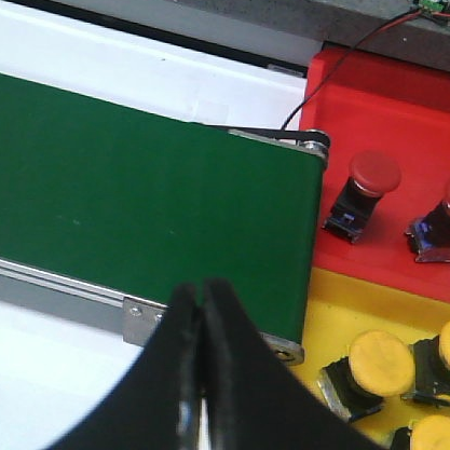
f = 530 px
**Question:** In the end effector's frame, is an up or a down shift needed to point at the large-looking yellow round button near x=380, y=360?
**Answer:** Down.

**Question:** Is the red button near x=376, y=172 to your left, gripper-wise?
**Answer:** Nope.

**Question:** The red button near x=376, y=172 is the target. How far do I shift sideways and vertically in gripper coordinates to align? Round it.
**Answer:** Right 13 centimetres / down 6 centimetres.

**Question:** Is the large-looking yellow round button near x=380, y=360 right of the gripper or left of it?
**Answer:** Right.

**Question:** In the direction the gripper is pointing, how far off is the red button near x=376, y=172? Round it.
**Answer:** 27 centimetres.

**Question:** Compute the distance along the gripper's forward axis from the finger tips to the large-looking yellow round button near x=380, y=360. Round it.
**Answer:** 15 centimetres.

